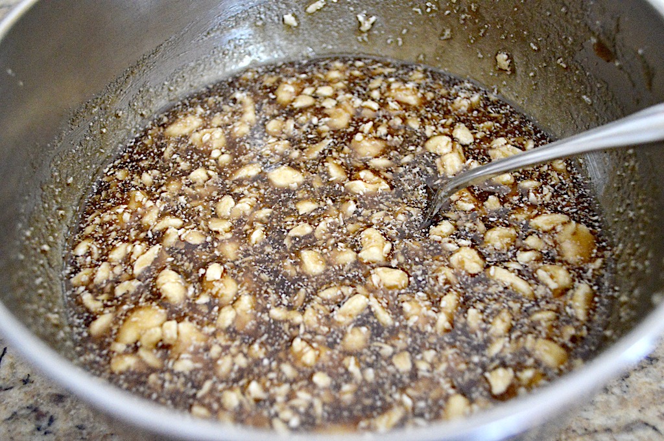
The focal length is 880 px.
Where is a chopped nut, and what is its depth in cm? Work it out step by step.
Position in the image: (140, 324)
Opposite edges: (116, 339), (162, 309)
Size in the image = sqrt((162 - 116)^2 + (339 - 309)^2) = 55 px
Real size ≈ 1.6 cm
Distance from the camera = focal length * real size / size in the image = 880 * 1.6 / 55 = 25.6 cm
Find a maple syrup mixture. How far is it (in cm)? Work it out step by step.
Position in the image: (336, 252)
Opposite edges: (70, 256), (607, 252)
Size in the image = sqrt((607 - 70)^2 + (256 - 252)^2) = 537 px
Real size ≈ 16.5 cm
Distance from the camera = focal length * real size / size in the image = 880 * 16.5 / 537 = 27.0 cm
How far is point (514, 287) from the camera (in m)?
0.262
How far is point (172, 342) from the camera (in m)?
0.253
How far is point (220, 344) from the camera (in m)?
0.252
